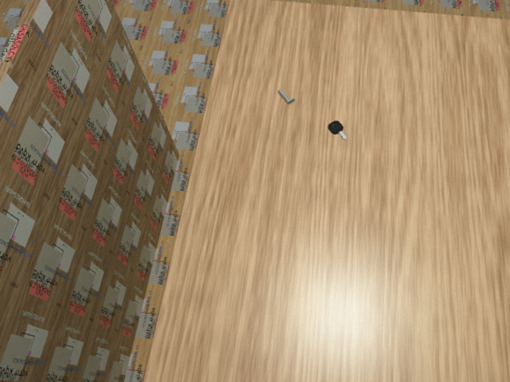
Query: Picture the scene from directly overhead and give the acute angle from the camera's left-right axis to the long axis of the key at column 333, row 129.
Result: about 58 degrees
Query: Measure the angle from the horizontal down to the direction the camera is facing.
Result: about 64 degrees
